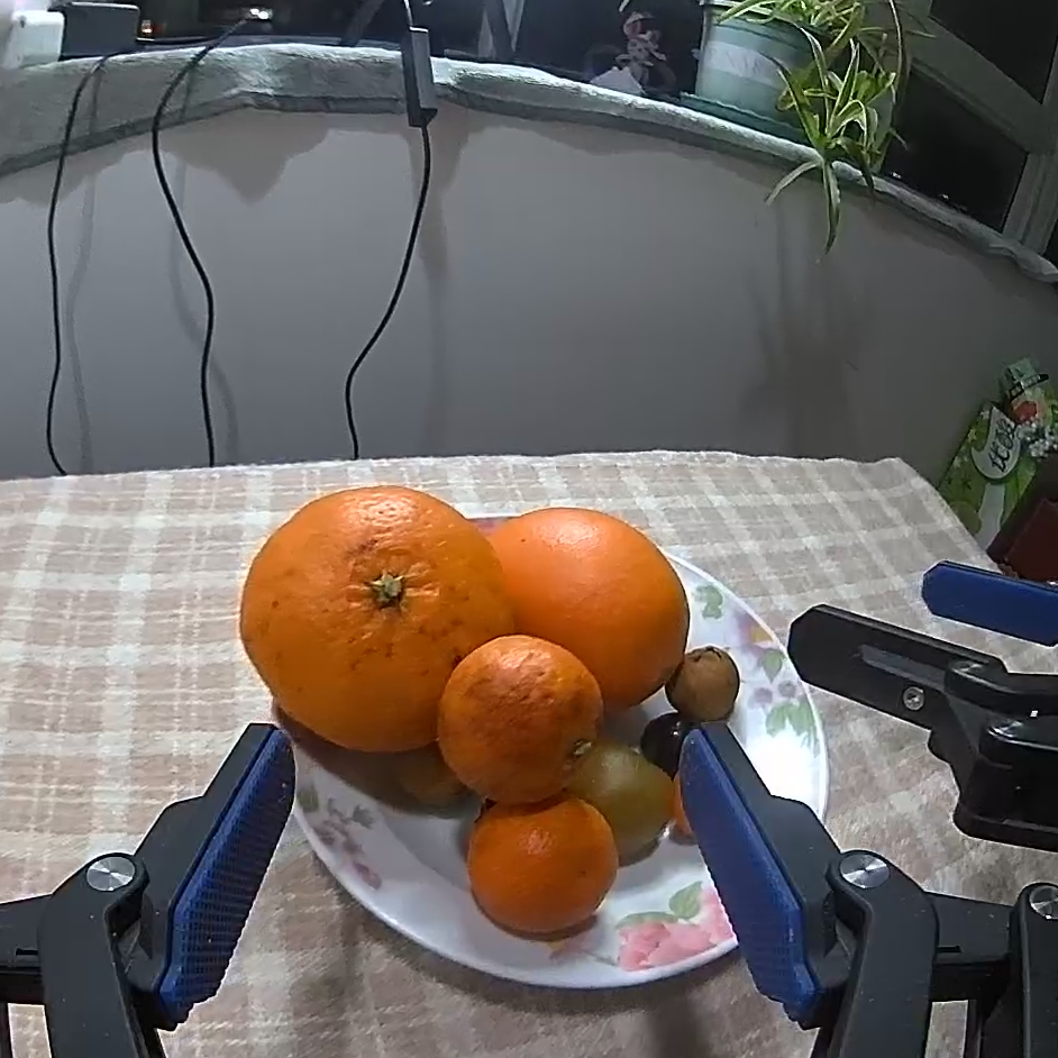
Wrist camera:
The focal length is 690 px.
Operator: What's the actual width across the mandarin at pixel (519, 719) (m)? Roughly is fine.
Robot: 0.03 meters
Operator: Quick one: the mandarin at pixel (519, 719) or the plate at pixel (794, 708), which is farther out from the camera?
Robot: The plate
